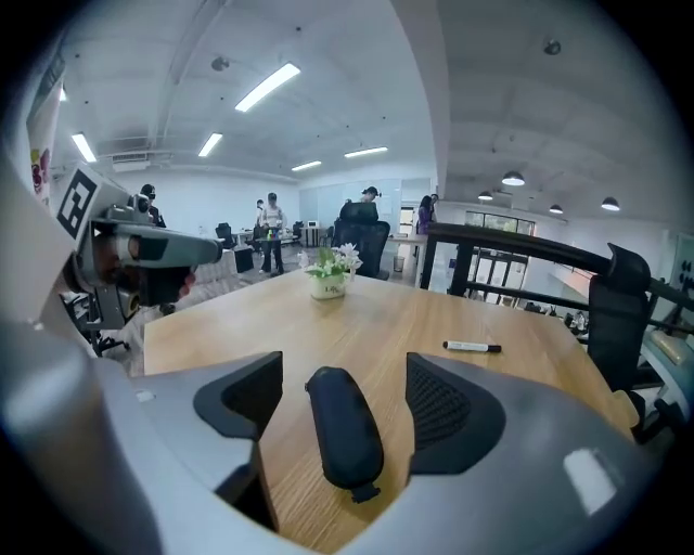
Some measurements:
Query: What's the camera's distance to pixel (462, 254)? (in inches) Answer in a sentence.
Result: Seen from the camera, pixel (462, 254) lies at a depth of 23 inches.
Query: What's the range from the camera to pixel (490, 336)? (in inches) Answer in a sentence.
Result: The distance from the camera to pixel (490, 336) comes out to 13 inches.
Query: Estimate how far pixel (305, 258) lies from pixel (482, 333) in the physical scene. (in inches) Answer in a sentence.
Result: Between pixel (482, 333) and pixel (305, 258), the distance is 22 inches.
